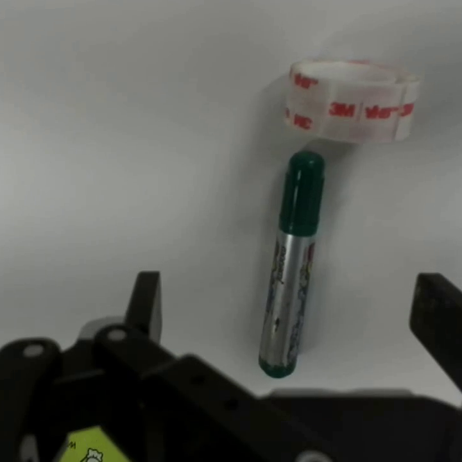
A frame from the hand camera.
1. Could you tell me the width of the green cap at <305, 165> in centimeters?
approx. 1.6 centimetres
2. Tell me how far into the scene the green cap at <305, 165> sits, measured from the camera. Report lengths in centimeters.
approx. 19.2 centimetres
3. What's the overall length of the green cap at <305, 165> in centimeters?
approx. 3.6 centimetres
